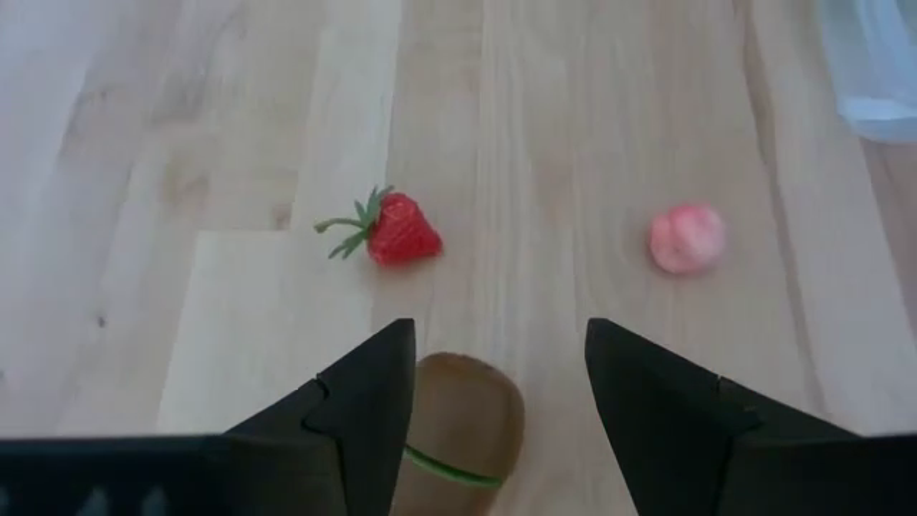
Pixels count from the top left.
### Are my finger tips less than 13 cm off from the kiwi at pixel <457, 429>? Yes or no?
Yes

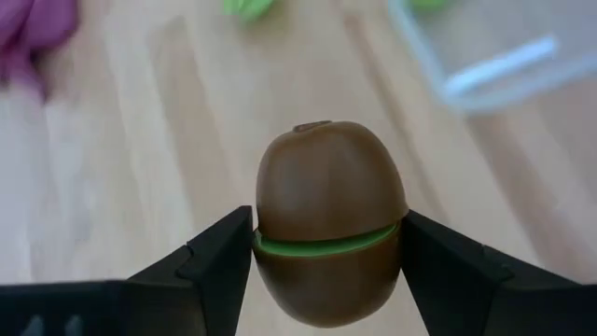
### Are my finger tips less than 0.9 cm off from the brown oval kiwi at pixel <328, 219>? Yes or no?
No

